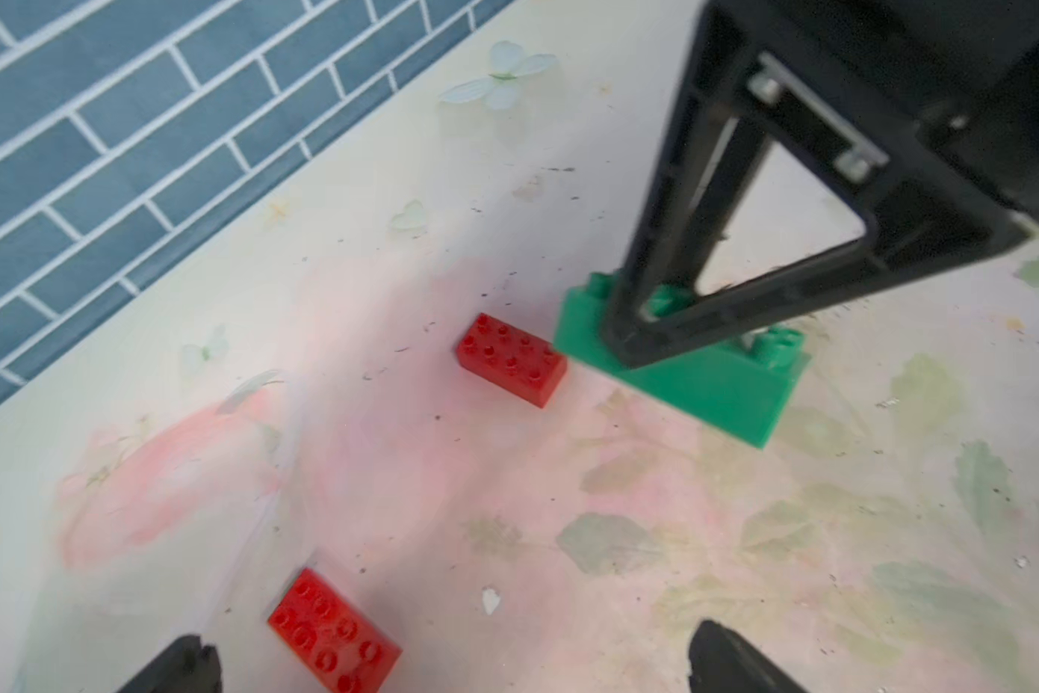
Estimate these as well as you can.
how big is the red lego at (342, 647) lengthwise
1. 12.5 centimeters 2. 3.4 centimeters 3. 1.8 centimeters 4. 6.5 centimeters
4
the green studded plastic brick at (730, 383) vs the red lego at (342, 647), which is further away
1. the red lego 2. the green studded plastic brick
1
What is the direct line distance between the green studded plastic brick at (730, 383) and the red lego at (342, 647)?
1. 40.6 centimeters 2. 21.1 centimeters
2
